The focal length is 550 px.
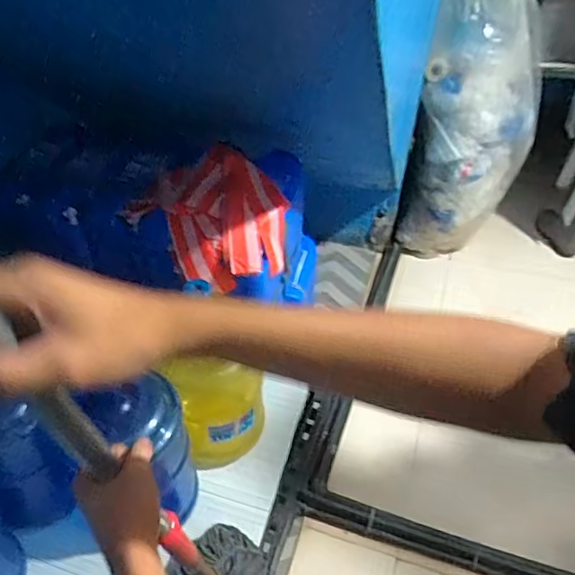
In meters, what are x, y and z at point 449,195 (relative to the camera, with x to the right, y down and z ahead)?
(0.522, -0.294, 1.980)

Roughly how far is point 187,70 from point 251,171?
0.867 ft

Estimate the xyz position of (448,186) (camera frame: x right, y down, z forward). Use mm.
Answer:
(512, -319, 1957)

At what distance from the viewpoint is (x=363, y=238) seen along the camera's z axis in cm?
210.5

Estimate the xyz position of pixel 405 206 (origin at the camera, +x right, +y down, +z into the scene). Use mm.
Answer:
(393, -270, 2033)

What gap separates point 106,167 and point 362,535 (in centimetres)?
109.2

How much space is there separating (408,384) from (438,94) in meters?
1.656

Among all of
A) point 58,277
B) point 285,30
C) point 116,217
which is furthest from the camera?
point 116,217

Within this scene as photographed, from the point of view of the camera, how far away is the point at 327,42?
116.4 cm

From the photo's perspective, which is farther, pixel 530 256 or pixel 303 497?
pixel 530 256

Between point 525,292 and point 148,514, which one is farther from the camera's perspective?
point 525,292

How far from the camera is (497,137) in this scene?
190.2cm

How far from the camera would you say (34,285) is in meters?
0.266

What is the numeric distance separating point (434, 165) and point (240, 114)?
74.0cm

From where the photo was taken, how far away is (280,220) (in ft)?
4.203

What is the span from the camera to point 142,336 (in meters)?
0.288

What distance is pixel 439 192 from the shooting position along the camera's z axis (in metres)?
1.972

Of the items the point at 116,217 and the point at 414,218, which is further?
the point at 414,218

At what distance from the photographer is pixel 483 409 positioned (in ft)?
1.175

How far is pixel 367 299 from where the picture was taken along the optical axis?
210.0 cm

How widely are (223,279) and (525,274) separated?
133.1 centimetres

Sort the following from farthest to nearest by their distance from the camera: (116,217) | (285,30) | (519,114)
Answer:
(519,114)
(116,217)
(285,30)

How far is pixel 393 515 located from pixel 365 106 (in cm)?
102.0
